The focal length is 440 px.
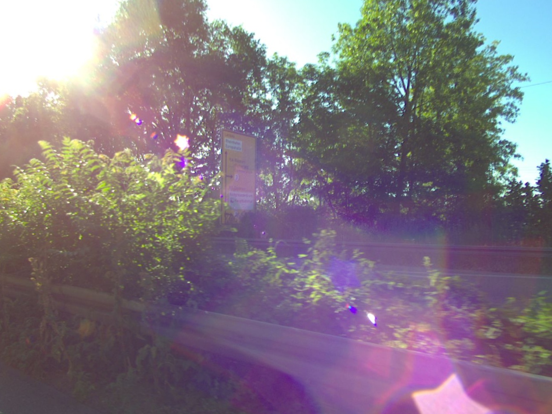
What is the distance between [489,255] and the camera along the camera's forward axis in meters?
15.6

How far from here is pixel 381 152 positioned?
24.9m

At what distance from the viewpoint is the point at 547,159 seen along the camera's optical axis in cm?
1662

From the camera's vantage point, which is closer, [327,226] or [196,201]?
[327,226]

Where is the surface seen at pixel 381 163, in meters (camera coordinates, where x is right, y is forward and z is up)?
(5.60, 23.90, 2.29)

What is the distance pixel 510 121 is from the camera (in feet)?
120

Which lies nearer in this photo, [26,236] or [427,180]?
[26,236]

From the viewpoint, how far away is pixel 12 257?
560 cm

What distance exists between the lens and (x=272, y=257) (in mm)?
4271

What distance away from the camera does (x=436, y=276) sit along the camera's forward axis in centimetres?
357

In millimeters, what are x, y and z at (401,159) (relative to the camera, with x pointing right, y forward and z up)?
(7395, 26648, 2728)

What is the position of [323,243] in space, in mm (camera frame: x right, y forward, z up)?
(396, 3748, -298)

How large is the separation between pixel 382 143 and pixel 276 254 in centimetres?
2293

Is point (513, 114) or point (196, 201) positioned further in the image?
point (513, 114)

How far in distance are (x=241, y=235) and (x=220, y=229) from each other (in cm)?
39

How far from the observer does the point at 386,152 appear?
25.2 meters

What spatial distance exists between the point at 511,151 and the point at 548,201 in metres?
23.0

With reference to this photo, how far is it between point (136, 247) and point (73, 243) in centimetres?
66

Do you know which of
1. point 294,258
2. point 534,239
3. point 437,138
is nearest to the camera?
point 294,258

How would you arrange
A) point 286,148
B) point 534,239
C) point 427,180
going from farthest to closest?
point 286,148, point 427,180, point 534,239

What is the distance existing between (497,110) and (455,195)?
13.8 meters

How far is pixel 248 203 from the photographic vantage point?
25.7m

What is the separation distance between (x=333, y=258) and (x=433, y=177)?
20.8 metres
